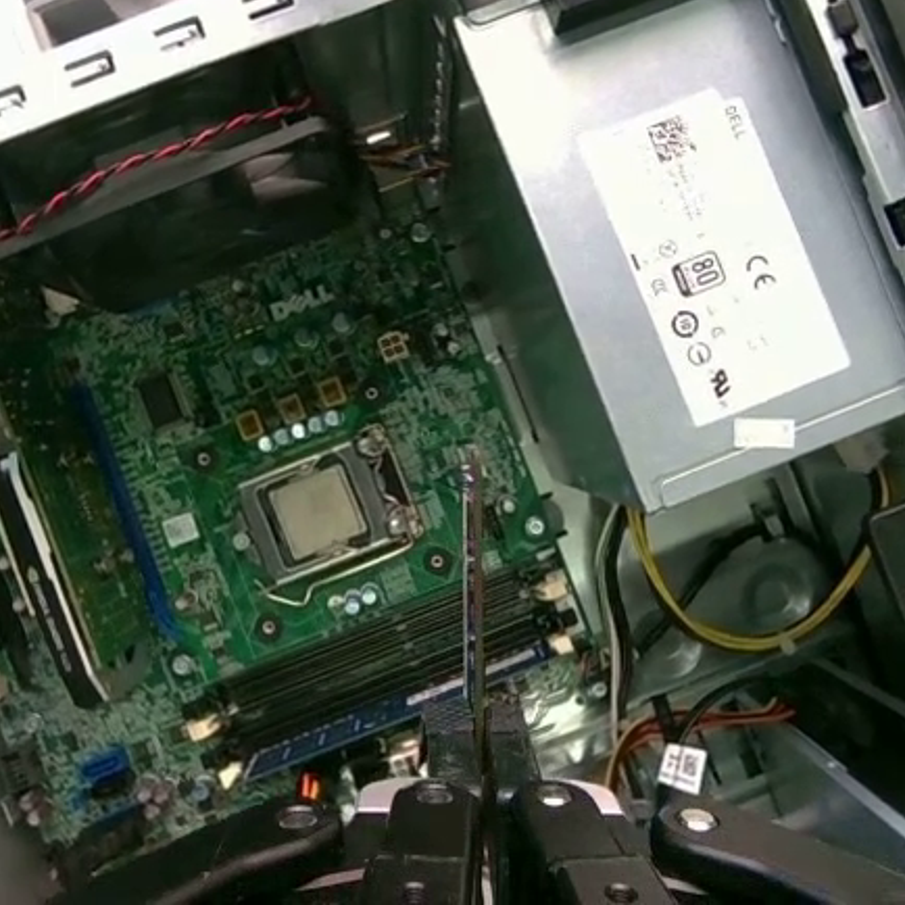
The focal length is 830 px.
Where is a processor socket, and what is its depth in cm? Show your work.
Pixel: (330, 514)
Edge pixels: (254, 541), (403, 482)
Span in the image = √((403 - 254)² + (541 - 482)²) = 160 px
Actual span ≈ 6.6 cm
Distance from the camera = focal length × actual span / span in the image = 830 × 6.6 / 160 = 34.2 cm
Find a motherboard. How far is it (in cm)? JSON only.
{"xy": [190, 503], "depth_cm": 34.4}
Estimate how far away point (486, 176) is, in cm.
23.9
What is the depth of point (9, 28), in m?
0.354
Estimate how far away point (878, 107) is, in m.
0.197
